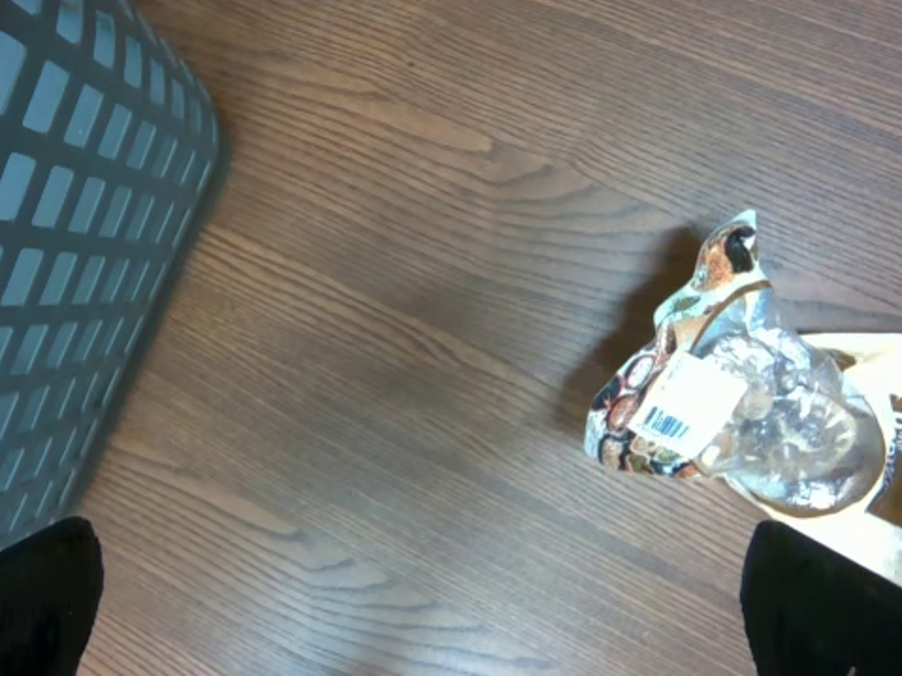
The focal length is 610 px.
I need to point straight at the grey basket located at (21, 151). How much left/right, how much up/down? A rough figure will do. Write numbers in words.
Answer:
Left fifteen centimetres / up three centimetres.
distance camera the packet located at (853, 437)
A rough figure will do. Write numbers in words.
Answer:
Thirty-four centimetres.
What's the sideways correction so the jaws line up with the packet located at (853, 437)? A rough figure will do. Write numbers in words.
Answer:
Right twenty-five centimetres.
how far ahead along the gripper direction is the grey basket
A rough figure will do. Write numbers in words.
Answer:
Seventeen centimetres.
